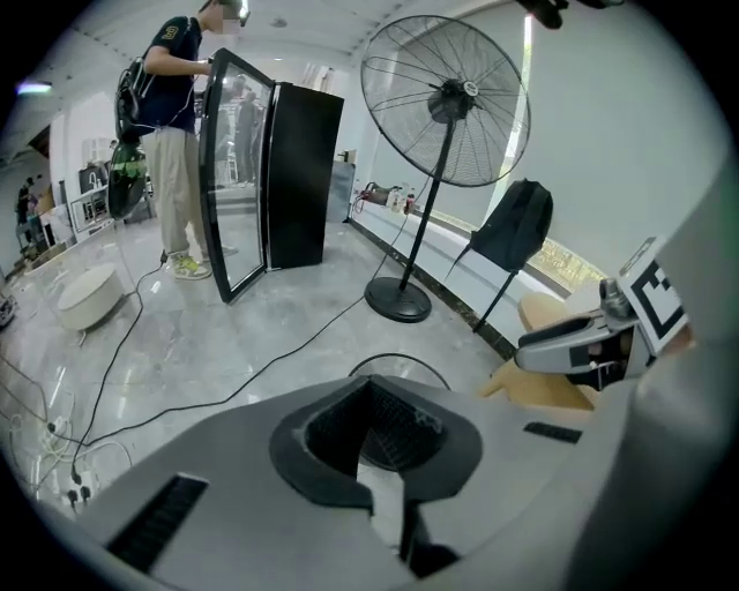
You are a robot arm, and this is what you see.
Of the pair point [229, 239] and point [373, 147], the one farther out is point [373, 147].
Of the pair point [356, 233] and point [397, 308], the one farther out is point [356, 233].
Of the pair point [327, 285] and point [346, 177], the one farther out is point [346, 177].
